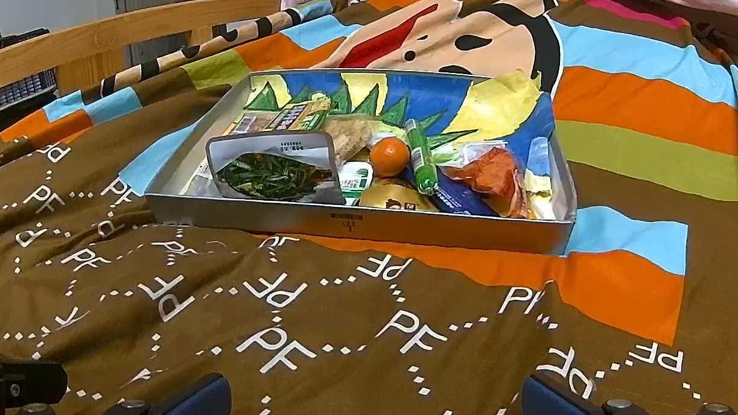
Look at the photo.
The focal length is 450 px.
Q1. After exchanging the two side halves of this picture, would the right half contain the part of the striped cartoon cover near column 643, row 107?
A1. no

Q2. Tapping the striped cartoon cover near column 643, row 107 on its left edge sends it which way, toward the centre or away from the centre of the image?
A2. away from the centre

